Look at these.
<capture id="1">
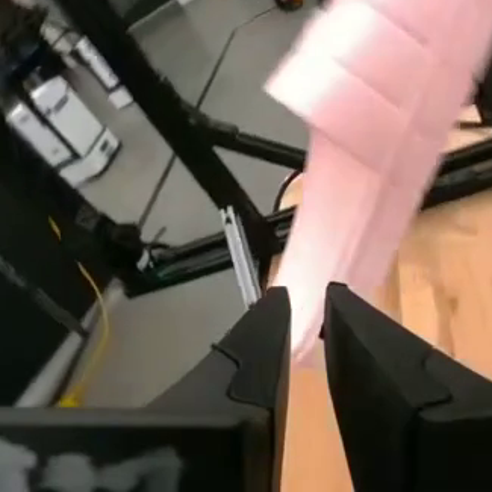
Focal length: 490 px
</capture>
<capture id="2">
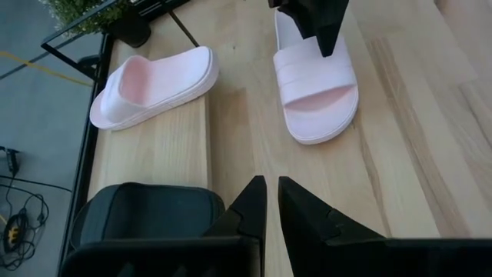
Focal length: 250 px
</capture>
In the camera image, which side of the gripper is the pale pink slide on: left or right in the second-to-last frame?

Right

